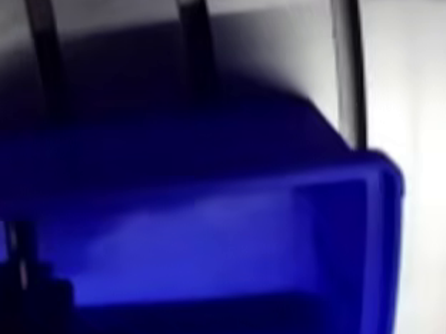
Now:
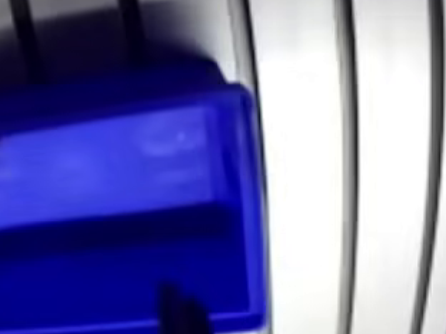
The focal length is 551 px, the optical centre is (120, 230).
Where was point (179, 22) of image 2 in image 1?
[263, 43]
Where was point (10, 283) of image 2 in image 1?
out of view
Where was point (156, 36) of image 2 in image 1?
[231, 62]
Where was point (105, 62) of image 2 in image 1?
[158, 96]
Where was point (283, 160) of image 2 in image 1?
hidden
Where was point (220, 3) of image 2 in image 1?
[322, 20]
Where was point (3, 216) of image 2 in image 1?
hidden
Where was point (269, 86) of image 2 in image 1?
[380, 138]
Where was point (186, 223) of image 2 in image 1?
[257, 316]
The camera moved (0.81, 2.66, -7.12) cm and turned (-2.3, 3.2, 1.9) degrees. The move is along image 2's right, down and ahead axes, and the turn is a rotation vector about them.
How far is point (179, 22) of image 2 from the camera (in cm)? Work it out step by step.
Match in image 1: (263, 43)
Lens distortion: too large to triangulate
Estimated depth ≈ 23.6 cm
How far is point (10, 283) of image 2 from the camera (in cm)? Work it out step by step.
Match in image 1: out of view, so can't triangulate
Estimated depth ≈ 26.8 cm
